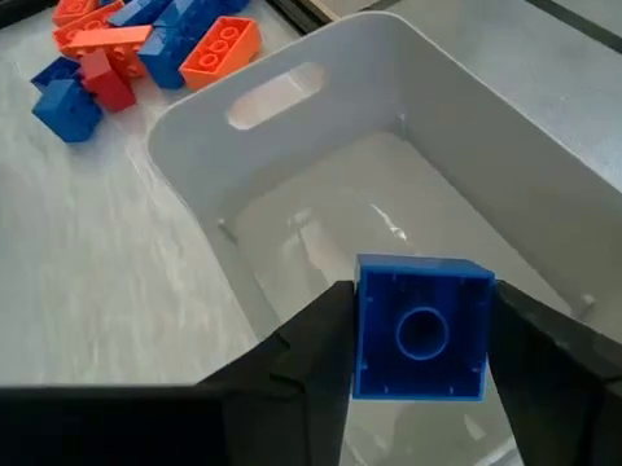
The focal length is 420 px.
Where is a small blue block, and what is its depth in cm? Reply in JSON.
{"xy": [66, 109], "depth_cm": 29.7}
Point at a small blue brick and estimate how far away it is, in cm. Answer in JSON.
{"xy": [64, 69], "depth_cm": 32.7}
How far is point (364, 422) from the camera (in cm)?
18.9
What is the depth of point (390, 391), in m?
0.100
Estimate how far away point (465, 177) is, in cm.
22.8
